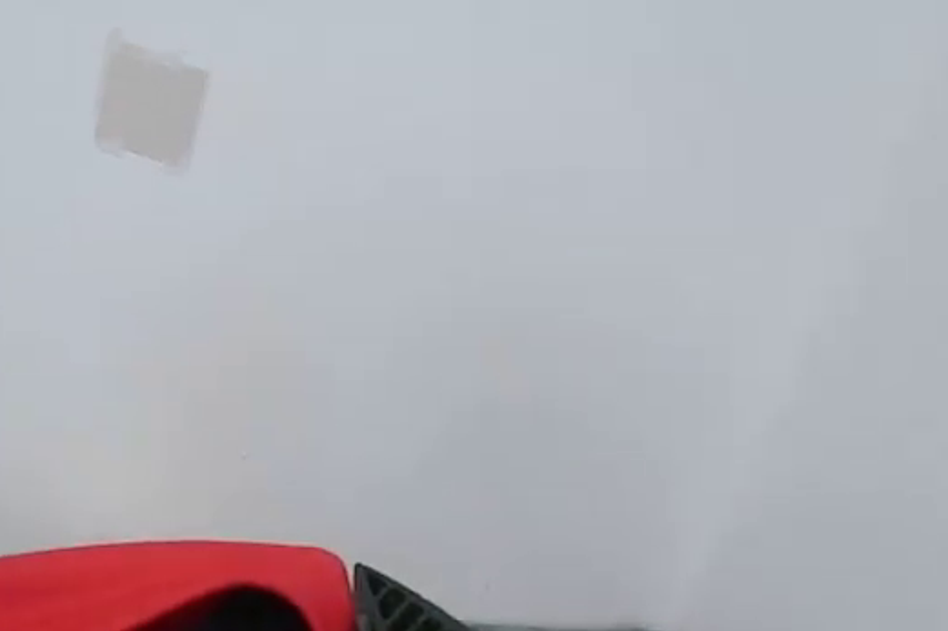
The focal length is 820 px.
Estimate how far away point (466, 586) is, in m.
0.72
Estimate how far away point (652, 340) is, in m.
0.65
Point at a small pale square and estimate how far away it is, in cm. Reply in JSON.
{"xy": [151, 99], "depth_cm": 49.6}
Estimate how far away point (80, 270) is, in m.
0.53
